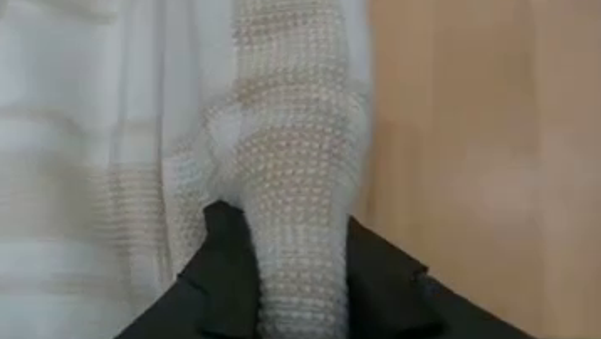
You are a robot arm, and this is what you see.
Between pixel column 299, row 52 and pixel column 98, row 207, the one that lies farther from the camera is pixel column 98, row 207.
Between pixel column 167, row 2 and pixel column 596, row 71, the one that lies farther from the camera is pixel column 596, row 71.
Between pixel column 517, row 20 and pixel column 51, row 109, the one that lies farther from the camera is pixel column 517, row 20.
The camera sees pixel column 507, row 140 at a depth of 187 mm.
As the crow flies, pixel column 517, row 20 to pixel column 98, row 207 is 162 mm.
